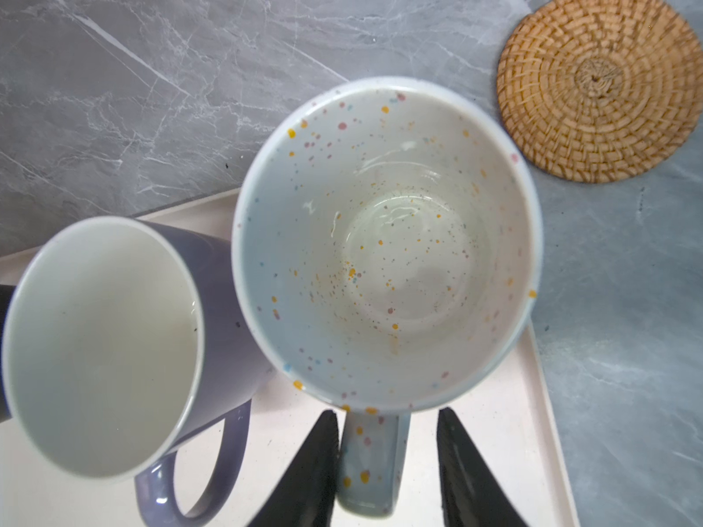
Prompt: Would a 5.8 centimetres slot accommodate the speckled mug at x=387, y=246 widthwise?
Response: no

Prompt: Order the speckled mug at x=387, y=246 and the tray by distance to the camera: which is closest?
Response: the speckled mug

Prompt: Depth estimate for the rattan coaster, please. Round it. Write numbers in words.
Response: seventeen centimetres

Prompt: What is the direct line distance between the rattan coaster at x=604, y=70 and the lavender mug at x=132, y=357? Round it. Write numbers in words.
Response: twenty-nine centimetres

